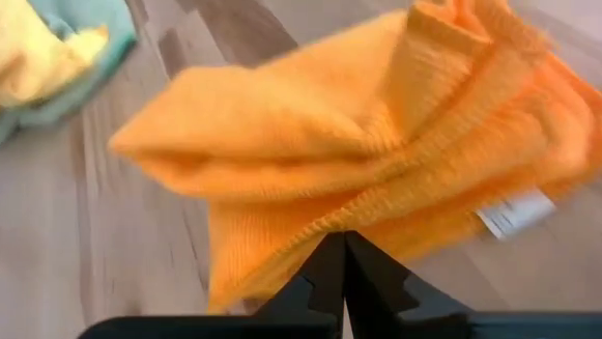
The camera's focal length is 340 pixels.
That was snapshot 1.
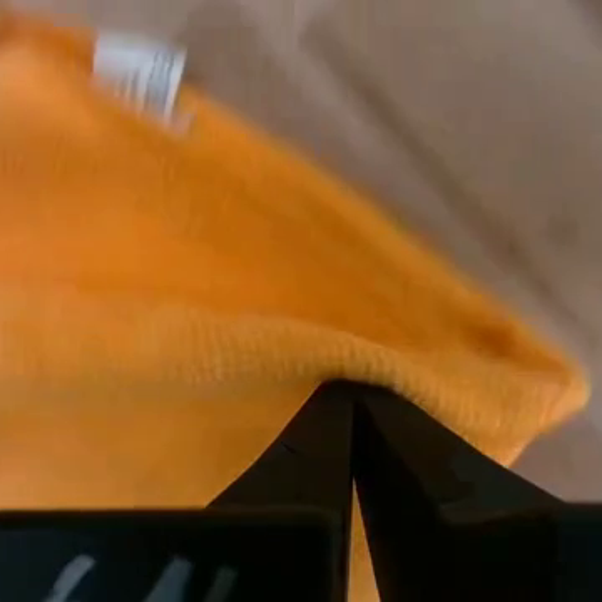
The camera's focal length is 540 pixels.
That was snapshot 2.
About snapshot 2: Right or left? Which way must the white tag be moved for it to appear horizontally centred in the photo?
Right
